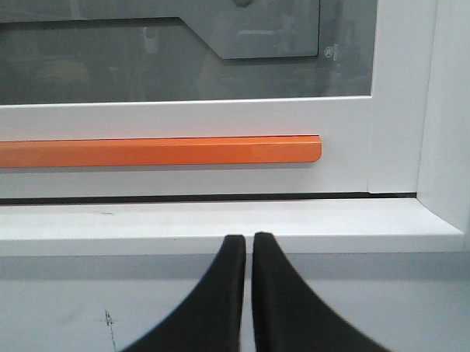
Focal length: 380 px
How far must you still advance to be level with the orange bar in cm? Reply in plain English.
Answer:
For the fingertips to be even with the orange bar, the arm must advance 26.8 centimeters.
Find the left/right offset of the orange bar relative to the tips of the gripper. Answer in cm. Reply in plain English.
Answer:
The side offset from the fingertips to the orange bar works out to 1.8 centimeters right.
